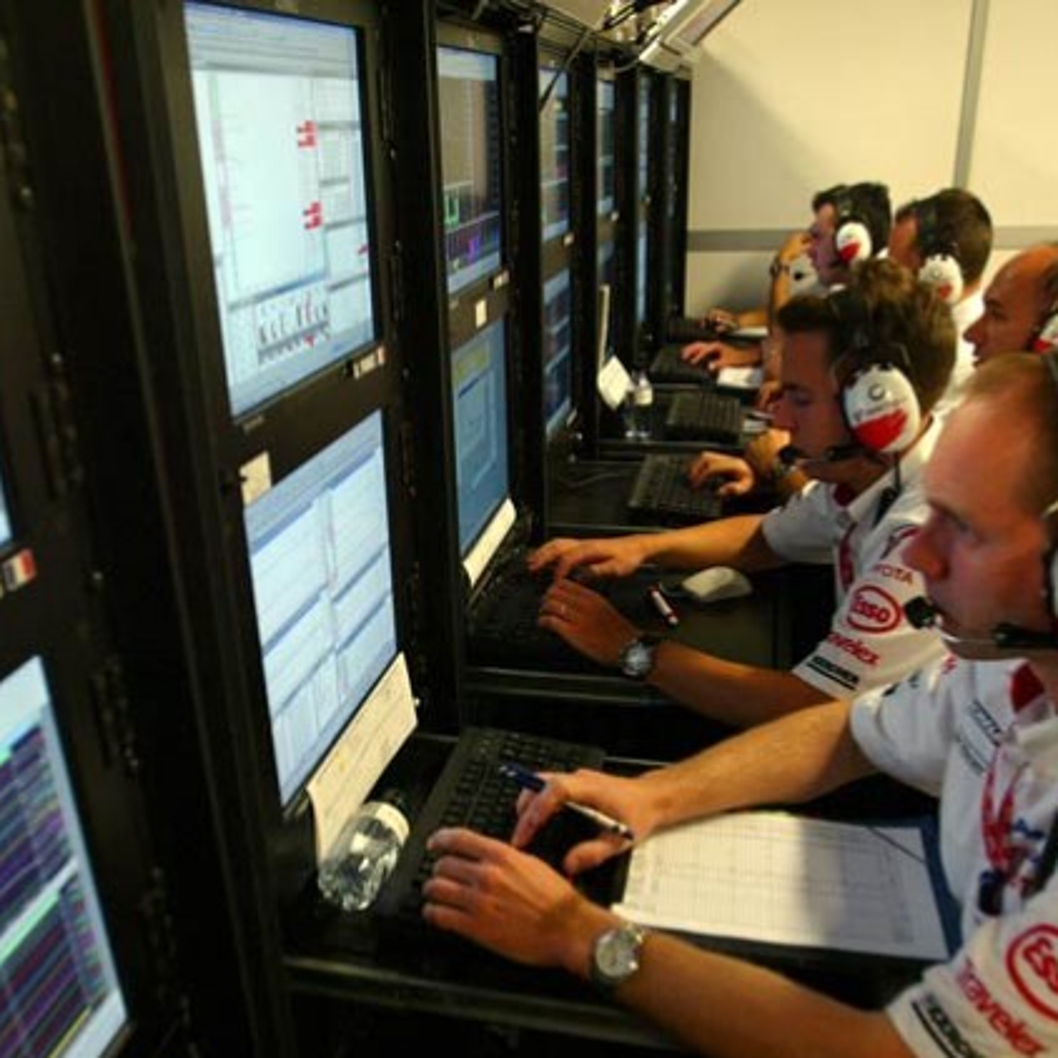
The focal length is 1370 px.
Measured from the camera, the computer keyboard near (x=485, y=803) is 1238 mm away.
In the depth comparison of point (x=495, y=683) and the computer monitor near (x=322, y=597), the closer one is the computer monitor near (x=322, y=597).
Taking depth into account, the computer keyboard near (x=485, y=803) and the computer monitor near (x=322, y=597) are 247 mm apart.
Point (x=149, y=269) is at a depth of 823 mm.
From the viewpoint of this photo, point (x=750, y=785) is 1295 mm away.
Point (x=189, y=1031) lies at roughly 1042 mm from the camera.
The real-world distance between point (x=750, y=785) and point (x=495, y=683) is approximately 360 mm.
